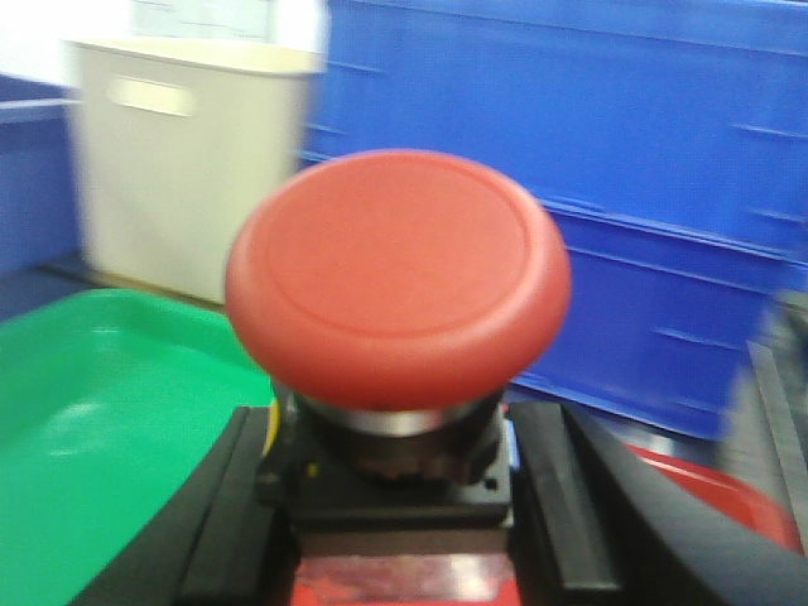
the depth move for the blue crate seen at (38, 188) to reach the red-capped push button, relative to the camera, is closer
Carrying the red-capped push button to the blue crate seen at (38, 188) means a horizontal move to the left in the frame.
Looking at the image, the green tray seen at (124, 381) is positioned relative to the red-capped push button in this vertical direction: down.
the green tray seen at (124, 381) is the destination; in depth from the camera, the red-capped push button goes farther
